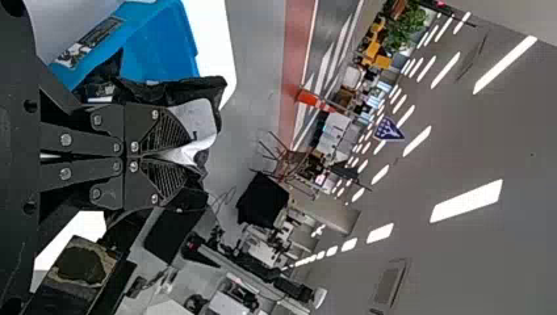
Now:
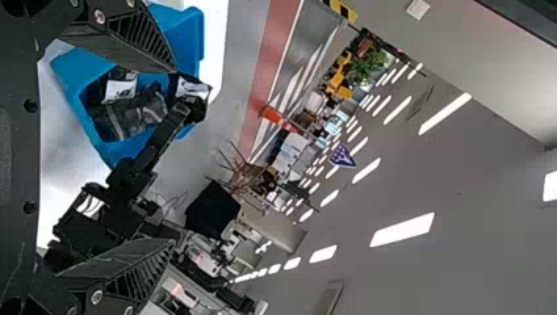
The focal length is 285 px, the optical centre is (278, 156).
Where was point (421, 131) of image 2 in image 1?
[475, 90]
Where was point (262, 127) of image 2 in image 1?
[300, 112]
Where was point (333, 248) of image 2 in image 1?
[389, 227]
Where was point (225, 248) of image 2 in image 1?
[280, 236]
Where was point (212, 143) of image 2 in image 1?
[251, 136]
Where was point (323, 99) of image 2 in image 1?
[361, 72]
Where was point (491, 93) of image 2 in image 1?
out of view
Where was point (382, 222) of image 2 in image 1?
[442, 195]
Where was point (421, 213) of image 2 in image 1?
[486, 181]
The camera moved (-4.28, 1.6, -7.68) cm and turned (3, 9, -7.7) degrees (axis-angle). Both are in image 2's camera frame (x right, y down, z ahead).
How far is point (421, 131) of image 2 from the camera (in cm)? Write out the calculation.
Same point in image 1: (475, 90)
Lens distortion: small
With the camera's turn undone = (475, 90) rotated by (-3, -9, 7.7) degrees = (419, 132)
Parallax in x = 419 - 421 = -2 px, too small to triangulate
Depth by eye ≈ 500.0 cm
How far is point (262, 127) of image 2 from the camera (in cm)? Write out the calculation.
Same point in image 1: (300, 112)
Lens distortion: small
With the camera's turn undone = (300, 112) rotated by (-3, -9, 7.7) degrees = (260, 128)
Parallax in x = 260 - 262 = -2 px, too small to triangulate
Depth by eye ≈ 589.1 cm
